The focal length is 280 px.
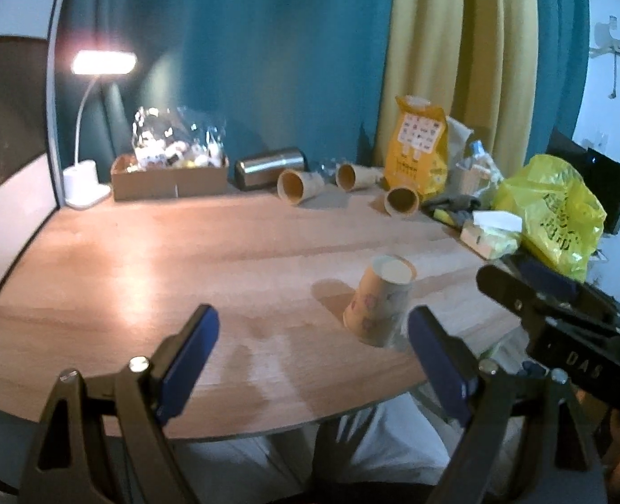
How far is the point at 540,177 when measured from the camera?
474mm

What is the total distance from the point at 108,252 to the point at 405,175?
0.66 m

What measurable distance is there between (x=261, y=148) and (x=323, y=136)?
16.8cm

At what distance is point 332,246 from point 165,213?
1.027ft

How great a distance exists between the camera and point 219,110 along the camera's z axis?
554 millimetres

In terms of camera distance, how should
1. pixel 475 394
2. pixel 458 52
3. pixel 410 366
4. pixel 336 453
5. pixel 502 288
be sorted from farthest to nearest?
pixel 458 52 → pixel 336 453 → pixel 410 366 → pixel 502 288 → pixel 475 394

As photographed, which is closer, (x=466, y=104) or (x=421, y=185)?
(x=421, y=185)

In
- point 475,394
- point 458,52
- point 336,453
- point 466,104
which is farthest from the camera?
point 466,104

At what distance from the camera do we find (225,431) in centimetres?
18.5

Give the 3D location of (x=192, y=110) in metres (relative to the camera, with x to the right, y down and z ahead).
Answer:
(-0.264, -0.312, 0.519)

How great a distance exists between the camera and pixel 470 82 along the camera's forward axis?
650mm

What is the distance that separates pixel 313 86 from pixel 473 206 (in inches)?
18.84

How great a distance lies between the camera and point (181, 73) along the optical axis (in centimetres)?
46.0

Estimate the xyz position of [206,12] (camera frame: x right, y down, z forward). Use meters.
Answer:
(-0.224, -0.508, 0.391)

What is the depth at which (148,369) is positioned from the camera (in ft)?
0.23

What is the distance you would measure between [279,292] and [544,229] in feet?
1.82

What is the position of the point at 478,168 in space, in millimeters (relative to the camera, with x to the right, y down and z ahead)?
(402, -193, 547)

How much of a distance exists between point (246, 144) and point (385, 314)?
1.774 ft

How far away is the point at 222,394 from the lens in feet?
0.70

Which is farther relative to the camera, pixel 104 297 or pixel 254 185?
pixel 254 185

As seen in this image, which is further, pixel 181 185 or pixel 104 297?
pixel 181 185

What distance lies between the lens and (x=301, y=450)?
1.508 ft

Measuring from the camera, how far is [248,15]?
0.43 metres
